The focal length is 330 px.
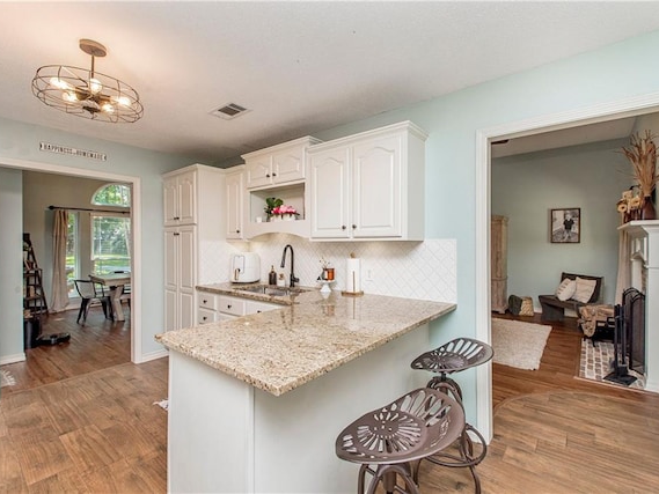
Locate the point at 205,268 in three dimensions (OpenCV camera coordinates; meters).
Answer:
(-1.40, 0.25, 3.76)

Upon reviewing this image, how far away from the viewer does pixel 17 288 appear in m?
3.94

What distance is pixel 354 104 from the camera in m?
2.69

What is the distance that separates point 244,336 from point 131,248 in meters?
3.07

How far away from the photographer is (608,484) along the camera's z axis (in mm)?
1852

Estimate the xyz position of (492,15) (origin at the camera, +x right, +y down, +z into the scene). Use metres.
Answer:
(0.82, -1.16, 1.63)

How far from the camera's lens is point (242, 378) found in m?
1.15

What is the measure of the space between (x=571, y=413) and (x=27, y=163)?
5.24 meters

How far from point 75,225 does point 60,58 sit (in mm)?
6112

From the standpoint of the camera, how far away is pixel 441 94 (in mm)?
2469

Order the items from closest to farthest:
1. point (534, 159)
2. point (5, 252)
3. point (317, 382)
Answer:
point (317, 382) < point (5, 252) < point (534, 159)

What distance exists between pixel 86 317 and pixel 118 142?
387 centimetres

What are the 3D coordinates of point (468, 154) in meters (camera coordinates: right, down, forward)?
(1.01, -0.67, 2.37)

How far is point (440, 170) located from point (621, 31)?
1.20 meters

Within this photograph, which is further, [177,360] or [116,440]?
[116,440]

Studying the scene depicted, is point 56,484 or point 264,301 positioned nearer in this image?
point 56,484

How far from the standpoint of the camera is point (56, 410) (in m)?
2.77

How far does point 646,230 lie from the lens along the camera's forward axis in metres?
2.87

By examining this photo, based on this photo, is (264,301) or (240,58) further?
(264,301)

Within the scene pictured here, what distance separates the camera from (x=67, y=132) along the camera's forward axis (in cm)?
335

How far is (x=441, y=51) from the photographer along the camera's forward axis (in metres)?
1.94

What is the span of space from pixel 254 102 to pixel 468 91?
1643 millimetres

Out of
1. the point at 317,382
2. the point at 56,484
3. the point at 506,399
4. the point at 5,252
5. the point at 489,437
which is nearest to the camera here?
the point at 317,382
